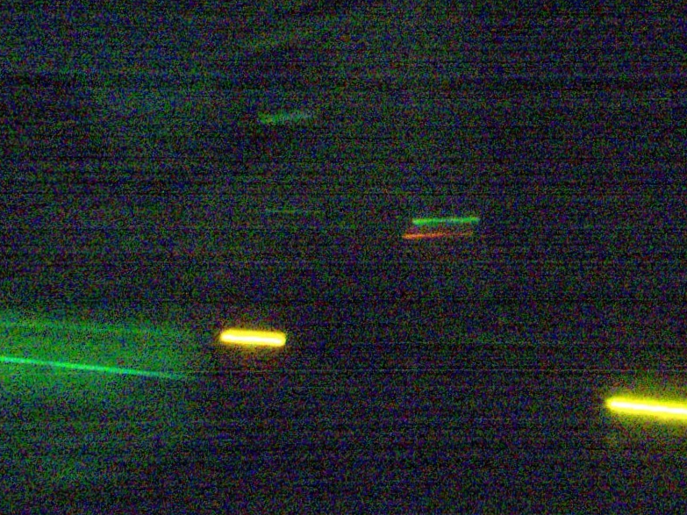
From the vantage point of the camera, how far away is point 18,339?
48.4 feet

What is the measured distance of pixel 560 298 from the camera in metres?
4.46

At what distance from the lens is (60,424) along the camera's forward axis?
756 centimetres

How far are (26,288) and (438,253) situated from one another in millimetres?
15666

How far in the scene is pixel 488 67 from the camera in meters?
4.72

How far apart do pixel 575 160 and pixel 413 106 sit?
1.37 m

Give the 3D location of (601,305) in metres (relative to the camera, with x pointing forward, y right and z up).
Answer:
(5.02, 1.55, -0.28)

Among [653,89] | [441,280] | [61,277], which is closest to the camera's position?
[653,89]

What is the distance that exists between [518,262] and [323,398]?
67.1 inches

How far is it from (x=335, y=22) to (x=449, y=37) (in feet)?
2.93

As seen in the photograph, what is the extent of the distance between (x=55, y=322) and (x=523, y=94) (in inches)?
584

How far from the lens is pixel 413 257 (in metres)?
5.10

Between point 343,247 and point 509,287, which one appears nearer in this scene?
point 509,287

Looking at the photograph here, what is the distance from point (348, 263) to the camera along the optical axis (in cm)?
544

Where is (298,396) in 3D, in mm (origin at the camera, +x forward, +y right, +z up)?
(5665, -266, -863)

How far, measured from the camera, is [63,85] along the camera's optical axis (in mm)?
33628

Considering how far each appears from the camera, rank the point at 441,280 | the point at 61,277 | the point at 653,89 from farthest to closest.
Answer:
the point at 61,277 → the point at 441,280 → the point at 653,89

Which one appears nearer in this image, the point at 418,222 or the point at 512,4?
the point at 512,4

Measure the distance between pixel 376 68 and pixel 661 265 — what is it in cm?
214

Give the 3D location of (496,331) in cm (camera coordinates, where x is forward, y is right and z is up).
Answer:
(463, 84, -39)

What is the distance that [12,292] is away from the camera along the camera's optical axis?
19.3 metres

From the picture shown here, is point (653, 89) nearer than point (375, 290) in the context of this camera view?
Yes

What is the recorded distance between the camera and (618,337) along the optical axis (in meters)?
4.72
